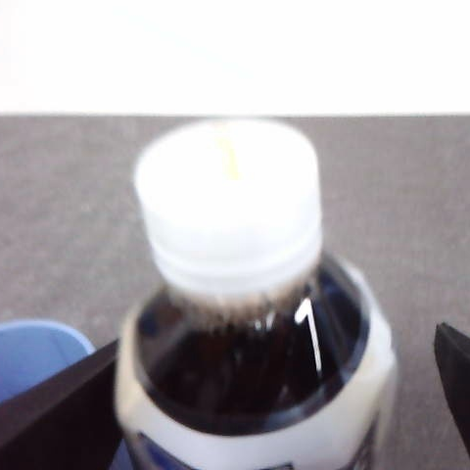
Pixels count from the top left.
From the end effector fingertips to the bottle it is 0.05 m.
